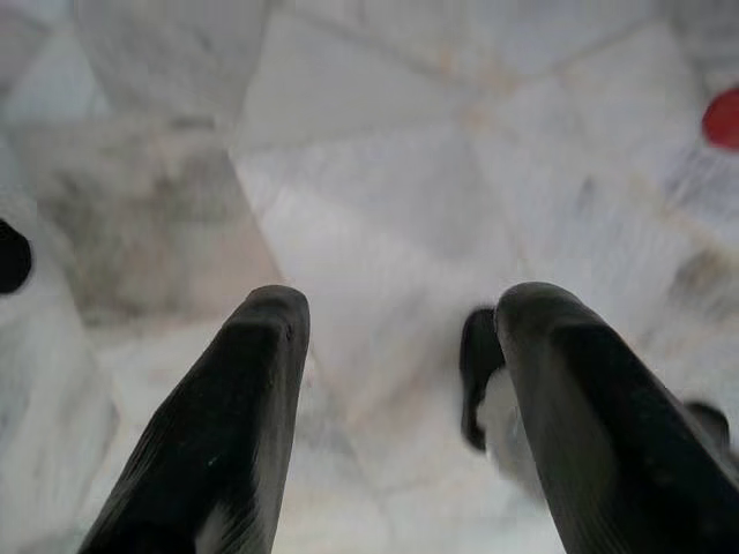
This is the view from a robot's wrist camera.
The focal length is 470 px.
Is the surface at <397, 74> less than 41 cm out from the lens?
no
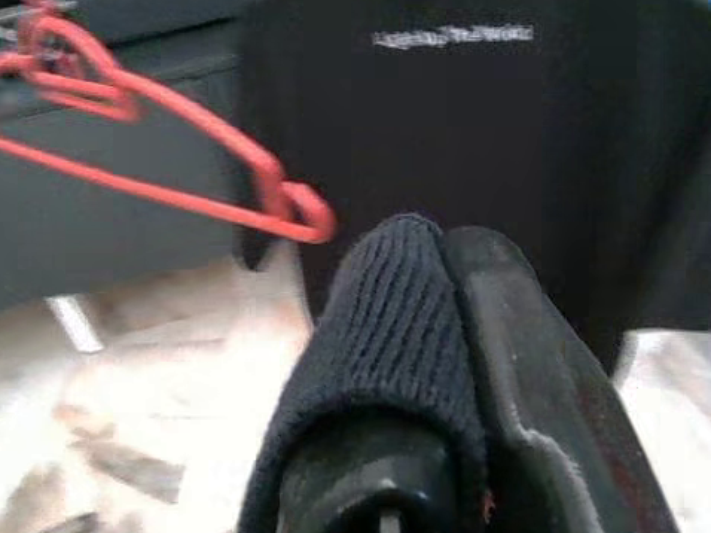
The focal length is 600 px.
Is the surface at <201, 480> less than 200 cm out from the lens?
yes
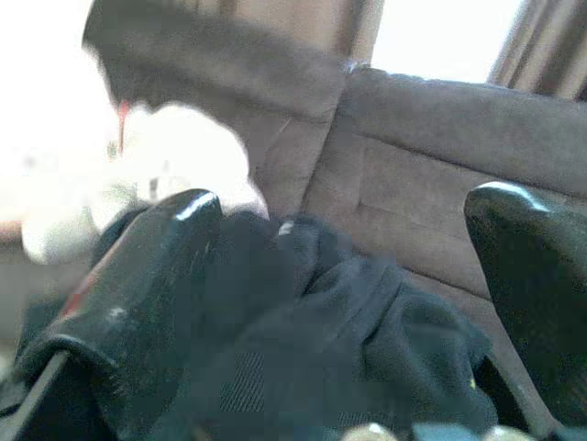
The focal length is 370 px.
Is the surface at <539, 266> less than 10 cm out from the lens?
yes
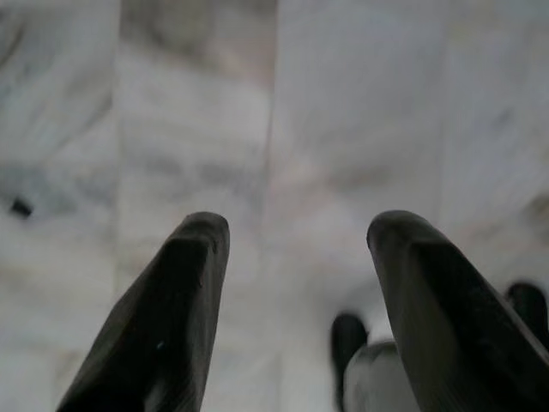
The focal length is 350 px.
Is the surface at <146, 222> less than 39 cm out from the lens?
no
